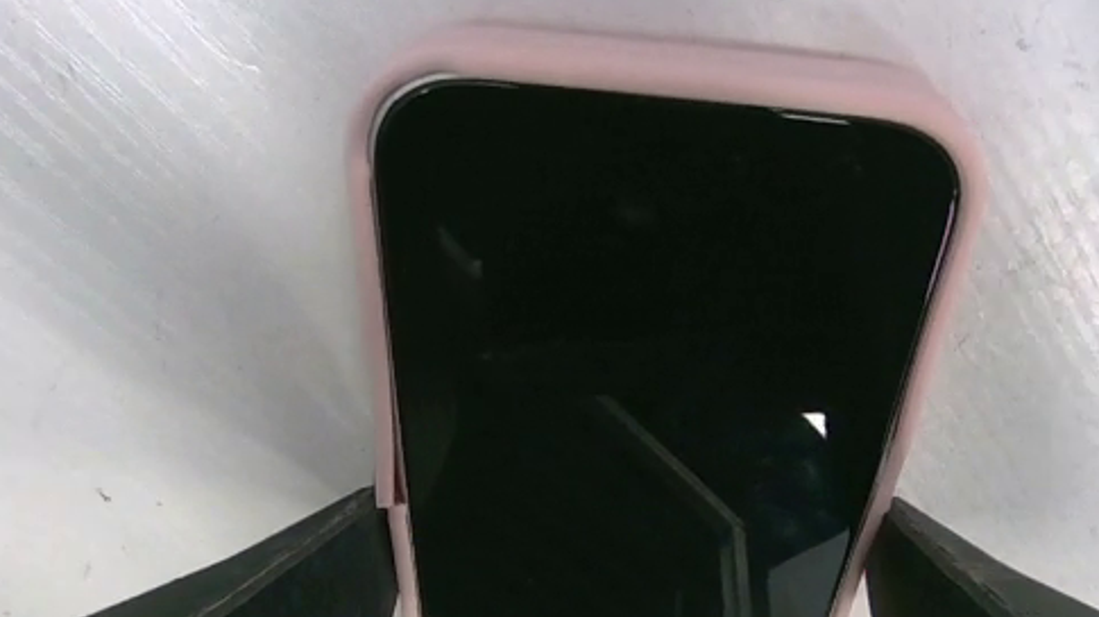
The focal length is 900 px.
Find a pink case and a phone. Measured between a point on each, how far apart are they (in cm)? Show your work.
Pink case: pixel (597, 62), depth: about 10.2 cm
Phone: pixel (660, 266), depth: about 11.4 cm
Difference in the image plane: about 2.3 cm
Depth difference = 11.4 - 10.2 = 1.2 cm
Total distance = sqrt(difference in the image plane^2 + depth difference^2) = sqrt(2.3^2 + 1.2^2) = 2.6 cm
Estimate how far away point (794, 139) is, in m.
0.105
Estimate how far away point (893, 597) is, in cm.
13.1
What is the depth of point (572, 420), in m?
0.129
